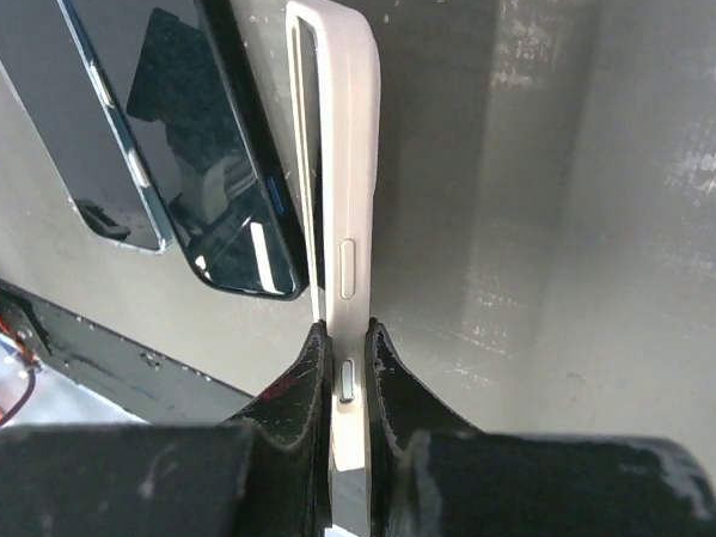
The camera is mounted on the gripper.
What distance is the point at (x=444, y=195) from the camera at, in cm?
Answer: 16.5 centimetres
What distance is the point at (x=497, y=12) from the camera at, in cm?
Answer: 12.5 centimetres
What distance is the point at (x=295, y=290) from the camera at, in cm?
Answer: 21.8 centimetres
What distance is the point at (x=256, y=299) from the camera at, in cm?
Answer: 25.7 centimetres
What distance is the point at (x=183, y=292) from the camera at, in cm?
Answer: 29.3 centimetres
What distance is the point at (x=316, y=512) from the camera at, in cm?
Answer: 5.6 centimetres
